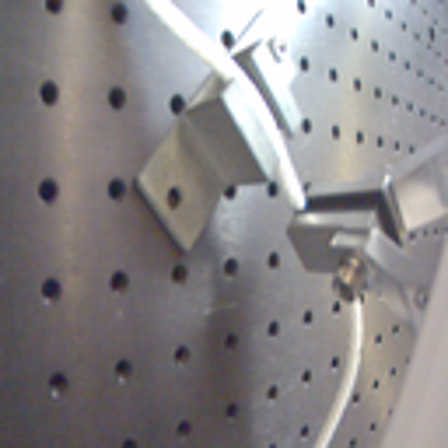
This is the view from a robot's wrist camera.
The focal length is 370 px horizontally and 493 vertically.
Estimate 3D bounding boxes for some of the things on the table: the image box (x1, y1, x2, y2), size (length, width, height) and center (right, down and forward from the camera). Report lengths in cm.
- metal angle bracket: [136, 77, 276, 252], [4.1, 2.9, 2.8], [-0.5, -1.6, 12.9] cm

